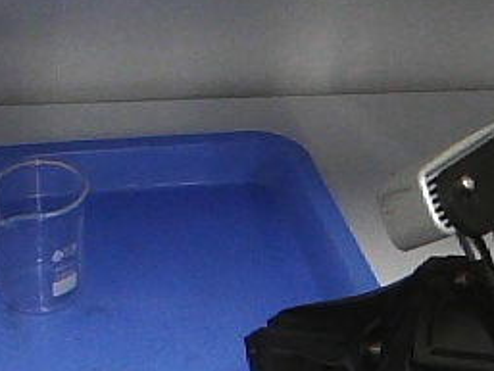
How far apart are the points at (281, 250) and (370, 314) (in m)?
0.205
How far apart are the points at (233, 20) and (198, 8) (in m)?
0.030
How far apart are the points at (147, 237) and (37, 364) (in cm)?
12.8
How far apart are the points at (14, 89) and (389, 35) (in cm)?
31.5
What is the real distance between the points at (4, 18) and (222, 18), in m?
0.176
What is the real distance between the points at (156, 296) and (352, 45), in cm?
31.7
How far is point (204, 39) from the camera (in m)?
0.783
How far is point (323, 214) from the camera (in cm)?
59.7
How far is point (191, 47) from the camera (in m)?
0.785
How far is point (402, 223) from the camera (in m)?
0.315
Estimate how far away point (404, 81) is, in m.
0.807
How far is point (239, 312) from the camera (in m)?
0.557
